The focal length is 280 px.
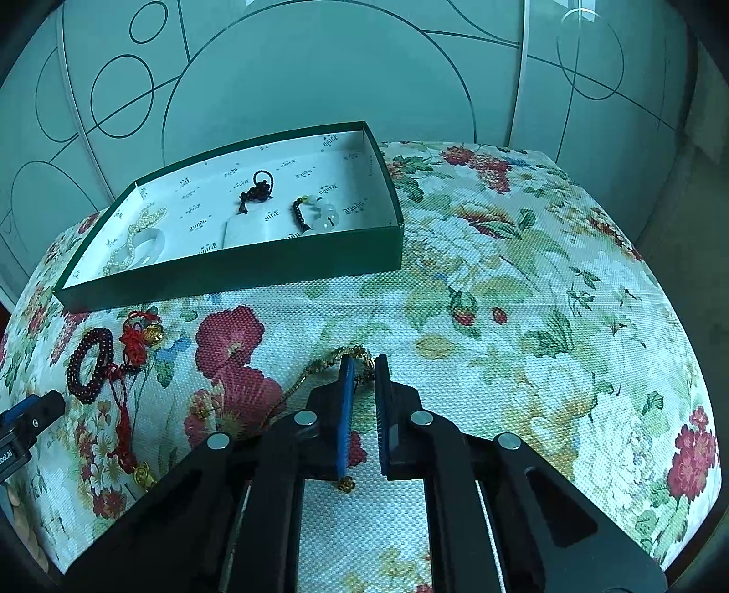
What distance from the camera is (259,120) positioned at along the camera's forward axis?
317 mm

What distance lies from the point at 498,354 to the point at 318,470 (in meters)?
0.110

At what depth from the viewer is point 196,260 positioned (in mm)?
145

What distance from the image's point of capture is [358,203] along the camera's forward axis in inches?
8.78

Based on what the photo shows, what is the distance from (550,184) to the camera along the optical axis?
0.256 metres

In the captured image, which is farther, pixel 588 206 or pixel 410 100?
pixel 410 100

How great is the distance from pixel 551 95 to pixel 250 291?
53.3cm

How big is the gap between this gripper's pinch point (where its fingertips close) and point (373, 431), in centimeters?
2.8

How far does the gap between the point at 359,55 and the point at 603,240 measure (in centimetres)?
35.2

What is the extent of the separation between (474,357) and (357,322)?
0.066 meters

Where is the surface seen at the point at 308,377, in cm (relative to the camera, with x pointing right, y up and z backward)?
(-2.8, -4.1, -13.3)

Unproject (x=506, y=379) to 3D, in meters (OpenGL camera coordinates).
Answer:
(0.072, -0.043, -0.126)

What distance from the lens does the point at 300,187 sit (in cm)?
24.9

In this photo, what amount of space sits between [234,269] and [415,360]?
0.116m

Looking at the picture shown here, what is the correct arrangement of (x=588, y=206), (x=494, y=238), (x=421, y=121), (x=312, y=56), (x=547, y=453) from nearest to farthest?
(x=547, y=453), (x=494, y=238), (x=588, y=206), (x=312, y=56), (x=421, y=121)

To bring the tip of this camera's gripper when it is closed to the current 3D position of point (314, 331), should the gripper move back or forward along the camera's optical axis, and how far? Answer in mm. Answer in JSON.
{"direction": "forward", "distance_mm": 21}

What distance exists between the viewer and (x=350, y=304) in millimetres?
161

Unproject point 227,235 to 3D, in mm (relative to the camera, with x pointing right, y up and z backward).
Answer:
(-111, 48, -204)

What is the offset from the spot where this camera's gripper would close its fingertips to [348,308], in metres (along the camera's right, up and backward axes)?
(-0.010, 0.029, -0.030)

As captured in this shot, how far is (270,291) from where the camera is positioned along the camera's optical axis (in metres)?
0.170

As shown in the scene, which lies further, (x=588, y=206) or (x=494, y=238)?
(x=588, y=206)

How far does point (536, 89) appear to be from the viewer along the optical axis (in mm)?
293

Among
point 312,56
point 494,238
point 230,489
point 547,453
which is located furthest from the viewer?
point 312,56

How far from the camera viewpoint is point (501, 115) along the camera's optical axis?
0.328 metres

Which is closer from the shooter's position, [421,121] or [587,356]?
[587,356]

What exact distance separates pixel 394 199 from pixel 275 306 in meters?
0.100

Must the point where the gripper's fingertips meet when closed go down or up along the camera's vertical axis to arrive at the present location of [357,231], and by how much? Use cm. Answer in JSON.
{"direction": "up", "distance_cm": 7.0}
